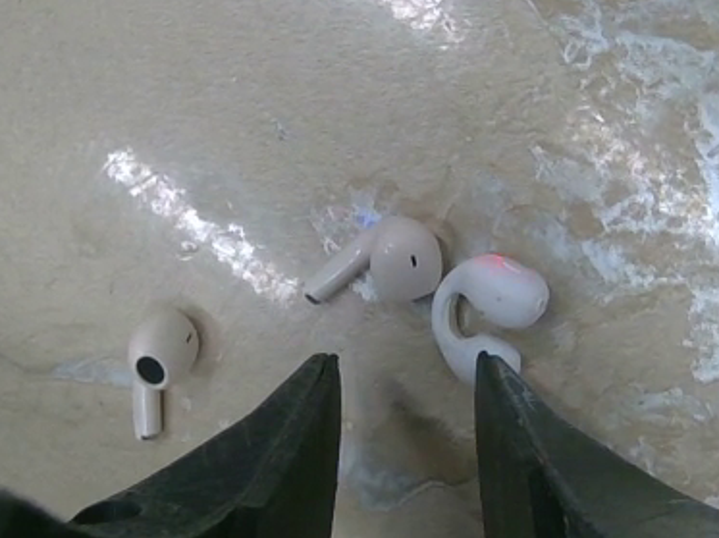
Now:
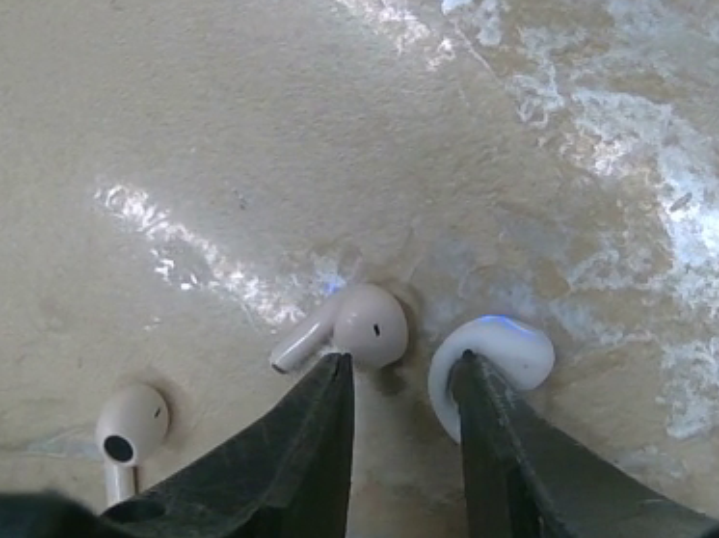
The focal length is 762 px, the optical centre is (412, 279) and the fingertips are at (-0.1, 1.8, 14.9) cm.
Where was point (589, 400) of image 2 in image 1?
[617, 341]
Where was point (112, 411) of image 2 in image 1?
[144, 334]
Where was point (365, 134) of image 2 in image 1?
[408, 69]
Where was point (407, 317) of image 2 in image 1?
[442, 251]
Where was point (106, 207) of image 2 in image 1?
[144, 133]
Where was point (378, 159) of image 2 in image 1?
[420, 94]
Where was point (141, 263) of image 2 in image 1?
[177, 191]
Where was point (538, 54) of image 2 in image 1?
out of view
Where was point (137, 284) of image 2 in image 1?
[172, 212]
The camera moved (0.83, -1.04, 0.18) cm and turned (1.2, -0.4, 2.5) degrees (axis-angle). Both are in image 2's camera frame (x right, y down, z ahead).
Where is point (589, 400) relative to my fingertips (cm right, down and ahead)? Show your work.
In image 1: (617, 341)
Lens distortion: small
Without the rotation = (617, 341) rotated by (-1.2, 0.4, -2.5) degrees = (626, 348)
Shift in y = 348 - 400 = -52 px
Pixels from centre = 348 - 279 = 69 px
Depth = (focal length · move down - pixels from centre · move ahead) / shift = (762 · (-1.04) - 69 · 0.18) / (-52) = (-792.48 - 12.42) / (-52) = -804.9 / (-52) = 15.5 cm
Right of the camera = (x - centre x) · depth / focal length = (589 - 412) · 15.5 / 762 = 3.6 cm
Down from the camera = (y - centre y) · depth / focal length = (400 - 279) · 15.5 / 762 = 2.5 cm
From the fingertips = (right, down, depth) - fingertips = (3.6, 2.5, 15.5) - (-0.1, 1.8, 14.9) = (3.7, 0.7, 0.6) cm
Would closing now pinch that exact spot? maybe
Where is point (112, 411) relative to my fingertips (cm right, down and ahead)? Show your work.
In image 1: (144, 334)
Lens distortion: small
Without the rotation = (144, 334) rotated by (-1.2, 0.4, -2.5) degrees = (152, 361)
Shift in y = 361 - 411 = -50 px
Pixels from centre = 361 - 279 = 82 px
Depth = (focal length · move down - pixels from centre · move ahead) / shift = (762 · (-1.04) - 82 · 0.18) / (-50) = (-792.48 - 14.76) / (-50) = -807.24 / (-50) = 16.1 cm
Right of the camera = (x - centre x) · depth / focal length = (112 - 412) · 16.1 / 762 = -6.3 cm
Down from the camera = (y - centre y) · depth / focal length = (411 - 279) · 16.1 / 762 = 2.8 cm
From the fingertips = (right, down, depth) - fingertips = (-6.3, 2.8, 16.1) - (-0.1, 1.8, 14.9) = (-6.2, 1.0, 1.2) cm
Would closing now pinch that exact spot? no
